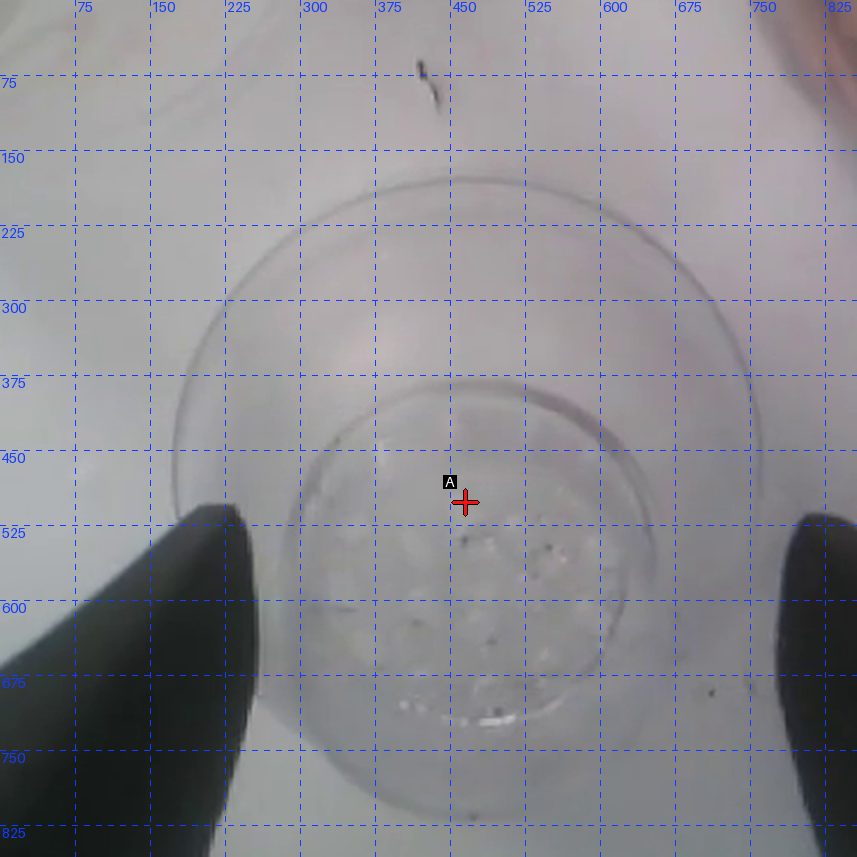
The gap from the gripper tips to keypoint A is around 6.6 centimetres.
